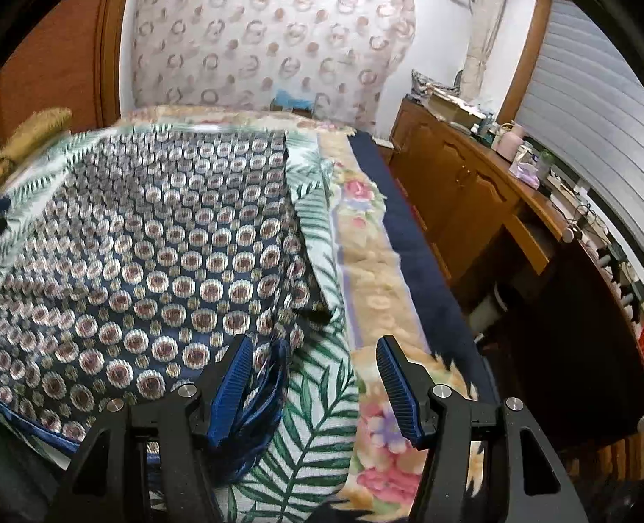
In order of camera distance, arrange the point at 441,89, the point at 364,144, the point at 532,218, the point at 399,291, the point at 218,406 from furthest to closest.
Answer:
the point at 441,89 → the point at 364,144 → the point at 532,218 → the point at 399,291 → the point at 218,406

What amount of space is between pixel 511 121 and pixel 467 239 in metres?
1.013

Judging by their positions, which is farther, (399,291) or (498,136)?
(498,136)

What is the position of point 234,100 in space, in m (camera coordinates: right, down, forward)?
(-0.675, -1.292, 1.728)

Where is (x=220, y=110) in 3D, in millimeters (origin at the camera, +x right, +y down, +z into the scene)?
(-555, -856, 1225)

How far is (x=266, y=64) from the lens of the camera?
156.9 centimetres

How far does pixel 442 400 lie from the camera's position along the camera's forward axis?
68 mm

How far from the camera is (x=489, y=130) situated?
1328 millimetres

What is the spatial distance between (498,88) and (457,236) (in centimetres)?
125.9

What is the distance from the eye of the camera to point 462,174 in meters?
1.242

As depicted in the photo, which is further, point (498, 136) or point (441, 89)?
point (441, 89)

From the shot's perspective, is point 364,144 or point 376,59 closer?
point 364,144

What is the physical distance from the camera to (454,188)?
1.300m

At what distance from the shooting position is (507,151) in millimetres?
1176

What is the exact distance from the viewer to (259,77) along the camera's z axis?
1.636m

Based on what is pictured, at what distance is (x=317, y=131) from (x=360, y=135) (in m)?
0.282

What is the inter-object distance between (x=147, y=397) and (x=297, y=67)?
7.169ft

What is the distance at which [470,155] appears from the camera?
3.853ft

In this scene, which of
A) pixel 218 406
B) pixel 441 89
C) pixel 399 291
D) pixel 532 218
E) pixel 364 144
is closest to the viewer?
pixel 218 406

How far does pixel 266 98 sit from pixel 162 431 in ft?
7.245

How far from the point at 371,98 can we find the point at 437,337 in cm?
198.8

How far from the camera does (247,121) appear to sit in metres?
1.142

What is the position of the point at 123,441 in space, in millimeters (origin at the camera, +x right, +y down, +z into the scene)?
(-54, 48, 43)
